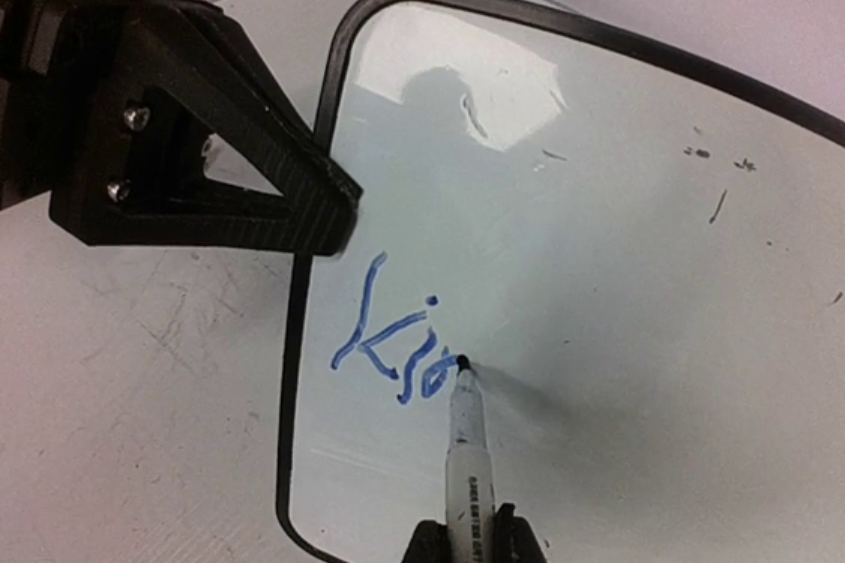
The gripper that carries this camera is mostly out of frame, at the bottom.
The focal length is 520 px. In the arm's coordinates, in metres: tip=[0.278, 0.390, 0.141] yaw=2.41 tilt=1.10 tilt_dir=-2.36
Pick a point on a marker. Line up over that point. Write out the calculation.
Marker: at (467, 445)
Going straight down, the gripper lands at: (480, 543)
Gap right in the image: about -0.003 m
Gap up in the image: about 0.020 m
Image right, in the arm's axes = (cos(yaw), sin(yaw)) = (cos(2.41), sin(2.41)) = (-0.744, 0.668)
Image up, in the arm's axes = (-sin(yaw), cos(yaw)) = (-0.668, -0.744)
Move = gap right * image right + gap up * image up = -0.003 * (-0.744, 0.668) + 0.020 * (-0.668, -0.744) = (-0.011, -0.017) m
Goal = tip + move = (0.278, 0.390) + (-0.011, -0.017) = (0.267, 0.373) m
Distance to move = sqrt((-0.011)^2 + (-0.017)^2) = 0.02025 m
Lined up to begin with (within 0.02 m)? 0.02025 >= 0.02, so no
